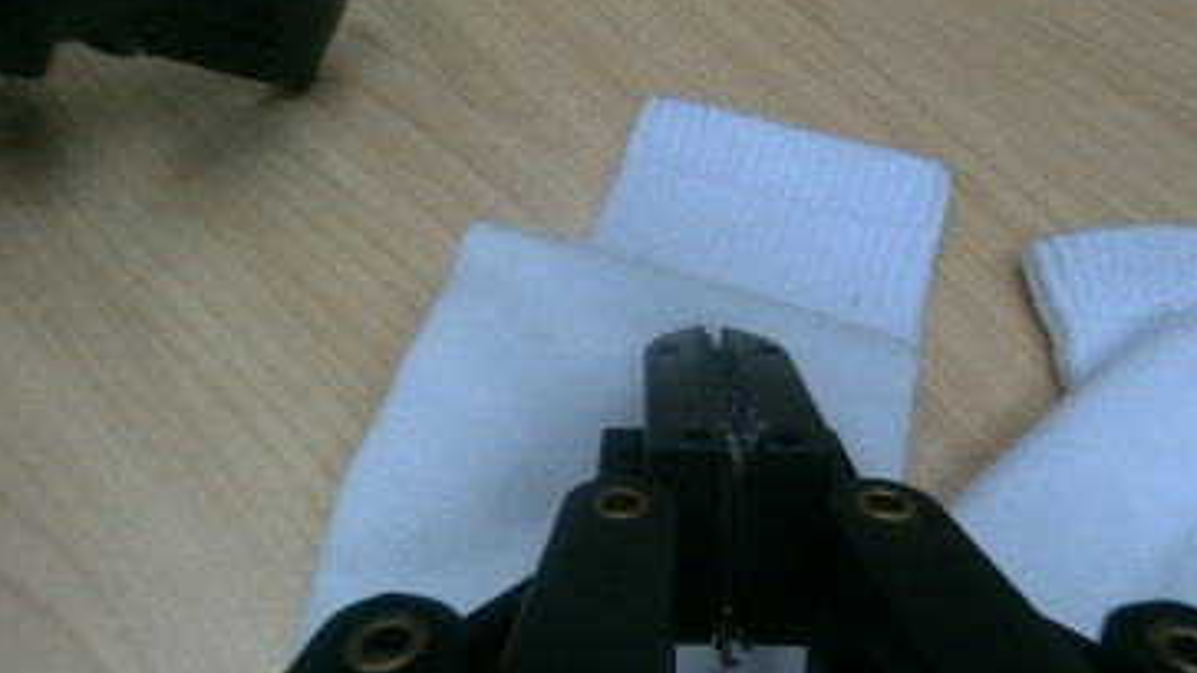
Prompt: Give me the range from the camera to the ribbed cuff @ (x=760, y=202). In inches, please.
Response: 6.4 inches

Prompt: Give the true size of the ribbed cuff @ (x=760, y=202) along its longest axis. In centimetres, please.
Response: 7.2 centimetres

